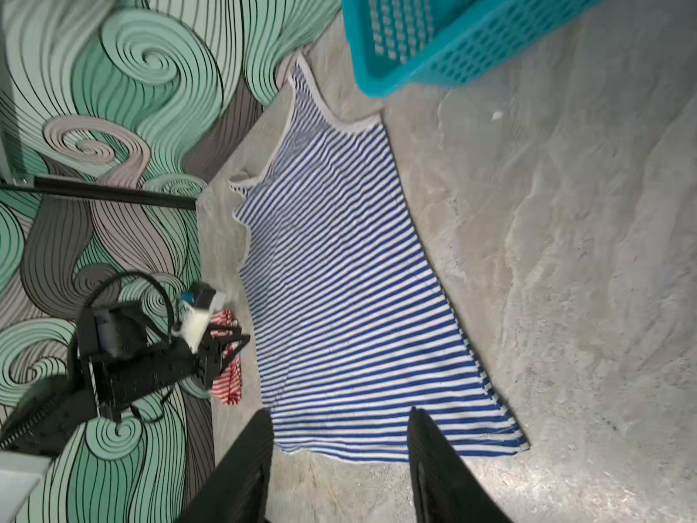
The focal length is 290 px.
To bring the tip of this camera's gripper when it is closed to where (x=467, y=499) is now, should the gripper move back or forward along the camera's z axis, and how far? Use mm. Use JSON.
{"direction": "back", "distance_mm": 33}

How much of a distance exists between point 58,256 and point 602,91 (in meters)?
0.973

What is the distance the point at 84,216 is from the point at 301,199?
641 mm

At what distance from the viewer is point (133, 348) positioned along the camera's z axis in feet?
1.213

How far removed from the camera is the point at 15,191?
63.8cm

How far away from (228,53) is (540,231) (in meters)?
0.517

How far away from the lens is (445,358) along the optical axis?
0.293 meters

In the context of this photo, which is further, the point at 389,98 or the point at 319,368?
the point at 319,368

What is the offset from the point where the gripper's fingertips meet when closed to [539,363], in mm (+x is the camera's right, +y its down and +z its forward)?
(154, 26, 144)

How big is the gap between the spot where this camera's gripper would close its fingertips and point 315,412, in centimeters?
38.2

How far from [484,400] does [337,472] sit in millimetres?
249

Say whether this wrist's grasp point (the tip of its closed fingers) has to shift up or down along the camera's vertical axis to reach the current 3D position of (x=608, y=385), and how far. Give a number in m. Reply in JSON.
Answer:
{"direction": "down", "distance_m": 0.031}

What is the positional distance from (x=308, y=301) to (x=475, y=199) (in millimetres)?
275

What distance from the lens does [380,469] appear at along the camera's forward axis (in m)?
0.352

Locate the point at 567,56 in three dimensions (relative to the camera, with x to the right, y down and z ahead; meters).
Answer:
(0.164, -0.144, 0.225)

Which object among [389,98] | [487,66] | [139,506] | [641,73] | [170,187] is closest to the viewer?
[641,73]

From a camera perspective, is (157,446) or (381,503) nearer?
(381,503)

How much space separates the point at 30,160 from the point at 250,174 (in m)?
0.485

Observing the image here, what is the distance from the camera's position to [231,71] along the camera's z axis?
50.3 cm

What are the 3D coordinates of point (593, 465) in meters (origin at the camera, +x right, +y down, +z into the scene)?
(0.172, 0.135, 0.216)

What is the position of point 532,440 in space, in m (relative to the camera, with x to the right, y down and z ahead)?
(0.147, 0.134, 0.242)

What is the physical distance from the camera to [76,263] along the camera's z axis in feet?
2.229

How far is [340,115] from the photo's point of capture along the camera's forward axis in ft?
1.318

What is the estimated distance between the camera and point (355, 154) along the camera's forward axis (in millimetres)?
381

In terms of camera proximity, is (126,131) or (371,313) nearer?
(371,313)

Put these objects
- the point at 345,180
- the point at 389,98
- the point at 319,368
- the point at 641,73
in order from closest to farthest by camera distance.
the point at 641,73 → the point at 389,98 → the point at 345,180 → the point at 319,368

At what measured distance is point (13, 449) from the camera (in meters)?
0.292
